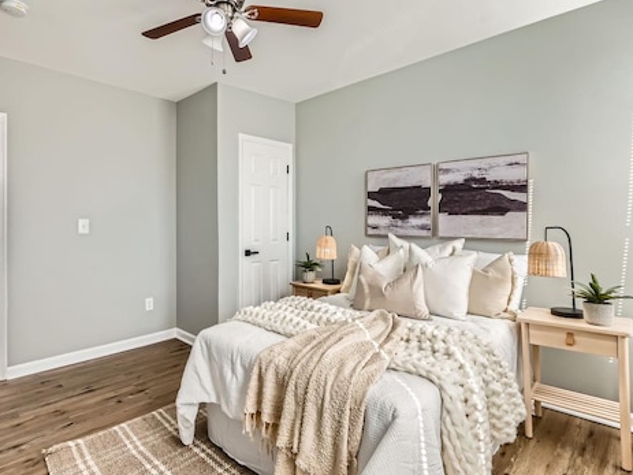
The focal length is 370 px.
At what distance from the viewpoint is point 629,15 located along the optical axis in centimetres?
247

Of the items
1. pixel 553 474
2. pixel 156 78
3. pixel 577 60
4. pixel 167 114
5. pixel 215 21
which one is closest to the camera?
pixel 215 21

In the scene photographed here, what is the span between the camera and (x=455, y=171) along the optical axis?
3.17 m

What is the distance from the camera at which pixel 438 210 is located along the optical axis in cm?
330

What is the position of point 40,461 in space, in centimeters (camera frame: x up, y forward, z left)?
(-122, 195, 151)

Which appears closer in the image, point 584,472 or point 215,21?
point 215,21

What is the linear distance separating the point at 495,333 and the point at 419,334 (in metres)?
0.64

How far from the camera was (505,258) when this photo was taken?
8.78 feet

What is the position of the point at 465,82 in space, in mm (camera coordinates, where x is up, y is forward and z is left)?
(1256, 3104, -1184)

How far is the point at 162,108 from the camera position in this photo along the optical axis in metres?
3.92

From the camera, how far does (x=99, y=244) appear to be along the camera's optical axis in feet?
11.4

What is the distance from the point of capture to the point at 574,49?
2650 mm

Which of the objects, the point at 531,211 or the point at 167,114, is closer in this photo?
the point at 531,211

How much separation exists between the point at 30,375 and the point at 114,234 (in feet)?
4.58

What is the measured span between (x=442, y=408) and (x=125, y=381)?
101 inches

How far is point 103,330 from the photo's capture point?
11.6ft

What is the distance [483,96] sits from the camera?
9.94ft

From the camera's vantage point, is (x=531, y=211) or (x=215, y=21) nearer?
(x=215, y=21)

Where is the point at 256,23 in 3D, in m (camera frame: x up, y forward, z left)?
(1.53, 2.56, 0.44)

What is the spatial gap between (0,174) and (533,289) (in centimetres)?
422

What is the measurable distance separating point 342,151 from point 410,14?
61.5 inches

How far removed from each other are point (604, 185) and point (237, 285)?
3.00 meters

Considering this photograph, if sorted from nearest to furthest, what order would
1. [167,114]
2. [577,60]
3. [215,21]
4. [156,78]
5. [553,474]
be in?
[215,21], [553,474], [577,60], [156,78], [167,114]
